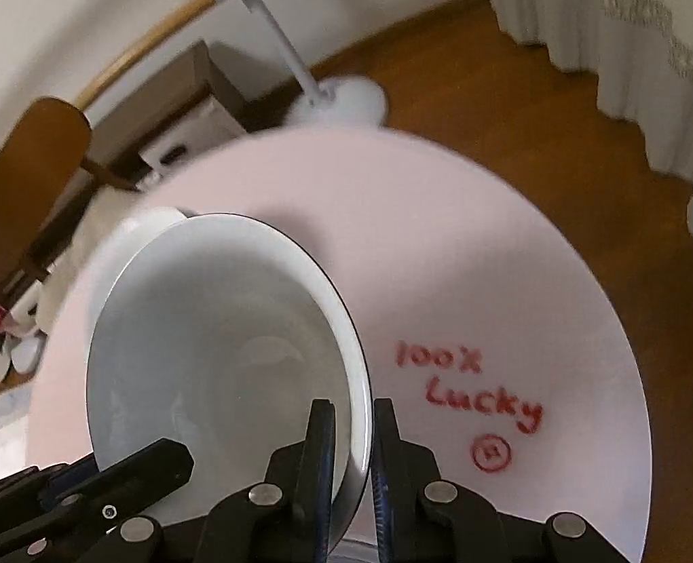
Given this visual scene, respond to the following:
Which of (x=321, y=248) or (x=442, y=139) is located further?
(x=442, y=139)

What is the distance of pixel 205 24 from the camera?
1142mm

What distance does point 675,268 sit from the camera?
73.9 cm

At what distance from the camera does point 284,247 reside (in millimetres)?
110

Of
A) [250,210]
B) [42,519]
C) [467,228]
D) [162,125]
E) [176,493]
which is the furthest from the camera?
[162,125]

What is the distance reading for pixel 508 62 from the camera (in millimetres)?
1147

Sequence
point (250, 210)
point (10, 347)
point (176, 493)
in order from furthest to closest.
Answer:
point (10, 347), point (250, 210), point (176, 493)

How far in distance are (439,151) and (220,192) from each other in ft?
0.65

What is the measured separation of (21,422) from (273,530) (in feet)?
3.31

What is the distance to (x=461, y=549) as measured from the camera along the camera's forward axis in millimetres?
60

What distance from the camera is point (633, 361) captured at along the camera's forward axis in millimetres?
186

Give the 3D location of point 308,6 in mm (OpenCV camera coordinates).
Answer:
(-131, -963, 1221)

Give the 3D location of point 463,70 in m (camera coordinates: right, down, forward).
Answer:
(0.381, -0.695, 1.202)

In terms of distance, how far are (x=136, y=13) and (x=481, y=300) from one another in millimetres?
1391

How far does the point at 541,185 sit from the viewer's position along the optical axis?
0.96 meters

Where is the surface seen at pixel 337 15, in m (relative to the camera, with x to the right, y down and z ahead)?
(-0.031, -0.960, 1.282)

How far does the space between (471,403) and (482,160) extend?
3.198ft

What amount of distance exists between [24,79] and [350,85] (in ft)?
3.80

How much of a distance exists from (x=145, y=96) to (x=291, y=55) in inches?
19.49

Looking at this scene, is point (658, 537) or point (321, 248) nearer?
point (321, 248)

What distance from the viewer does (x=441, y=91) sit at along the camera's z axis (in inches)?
47.30

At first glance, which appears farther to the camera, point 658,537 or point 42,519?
point 658,537

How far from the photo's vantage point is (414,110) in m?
1.21
